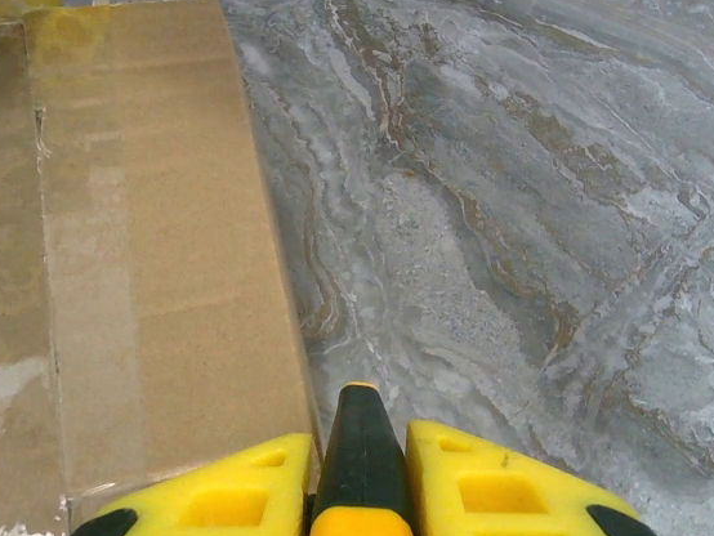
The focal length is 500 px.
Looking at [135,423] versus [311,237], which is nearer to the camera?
[135,423]

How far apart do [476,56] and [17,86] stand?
32.9cm

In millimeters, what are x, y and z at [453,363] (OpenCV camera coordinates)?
(61, 61, 323)

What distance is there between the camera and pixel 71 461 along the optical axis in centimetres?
13.5

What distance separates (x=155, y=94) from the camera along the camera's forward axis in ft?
0.558

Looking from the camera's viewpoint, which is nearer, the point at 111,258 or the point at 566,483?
the point at 566,483

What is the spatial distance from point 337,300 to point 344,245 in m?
0.039

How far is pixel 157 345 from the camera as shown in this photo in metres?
0.146

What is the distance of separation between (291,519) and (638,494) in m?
0.325

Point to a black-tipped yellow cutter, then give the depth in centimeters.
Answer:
(358, 429), 8.8 centimeters

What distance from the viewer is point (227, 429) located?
143mm

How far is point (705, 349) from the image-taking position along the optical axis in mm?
341

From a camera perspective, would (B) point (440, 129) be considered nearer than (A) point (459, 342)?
No

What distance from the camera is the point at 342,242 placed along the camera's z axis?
0.340 metres

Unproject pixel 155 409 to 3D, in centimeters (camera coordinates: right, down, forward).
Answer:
(-5.7, 4.0, 14.1)

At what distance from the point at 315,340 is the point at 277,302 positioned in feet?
0.548

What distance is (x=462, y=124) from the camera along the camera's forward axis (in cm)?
37.5

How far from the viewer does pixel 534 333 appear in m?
0.334
